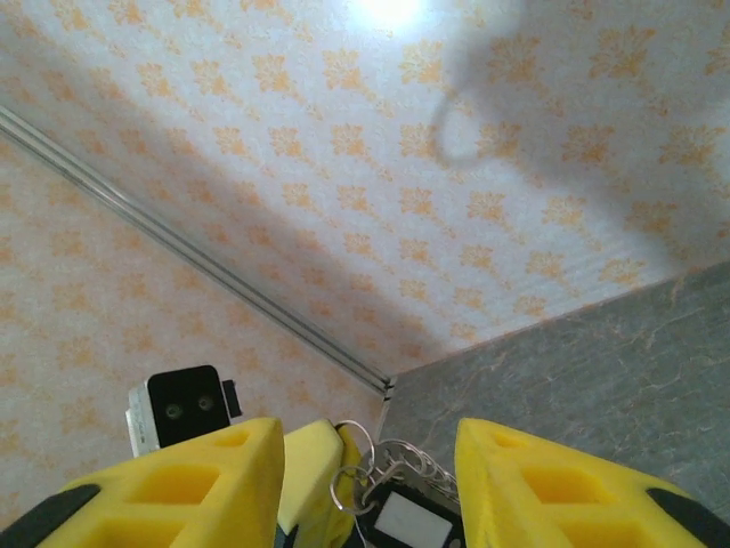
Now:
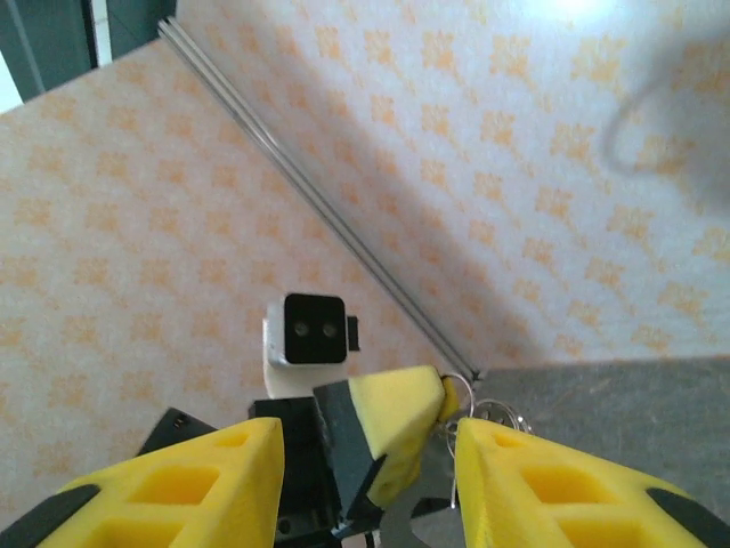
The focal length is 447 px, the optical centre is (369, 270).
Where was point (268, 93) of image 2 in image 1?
[99, 143]
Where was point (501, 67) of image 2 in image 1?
[337, 82]
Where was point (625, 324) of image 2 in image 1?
[505, 299]
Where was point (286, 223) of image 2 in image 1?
[153, 278]
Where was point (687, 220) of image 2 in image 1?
[531, 194]
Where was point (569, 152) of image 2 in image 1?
[419, 152]
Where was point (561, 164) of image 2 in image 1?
[415, 165]
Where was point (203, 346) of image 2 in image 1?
[81, 440]
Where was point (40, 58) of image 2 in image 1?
out of view
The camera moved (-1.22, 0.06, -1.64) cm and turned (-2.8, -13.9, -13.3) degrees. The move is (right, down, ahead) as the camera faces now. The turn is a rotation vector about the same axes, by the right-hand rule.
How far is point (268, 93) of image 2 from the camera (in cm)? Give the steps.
Same point in image 1: (99, 143)
Lens distortion: small
With the camera's turn undone = (99, 143) rotated by (2.8, 13.9, 13.3) degrees = (261, 90)
Shift in x = 261 - 268 = -7 px, too small to triangulate
Depth by eye ≈ 82.3 cm
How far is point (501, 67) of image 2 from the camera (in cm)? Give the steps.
Same point in image 1: (337, 82)
Lens distortion: small
With the camera's turn undone = (337, 82) rotated by (2.8, 13.9, 13.3) degrees = (495, 61)
Shift in x = 495 - 501 = -6 px, too small to triangulate
Depth by eye ≈ 51.9 cm
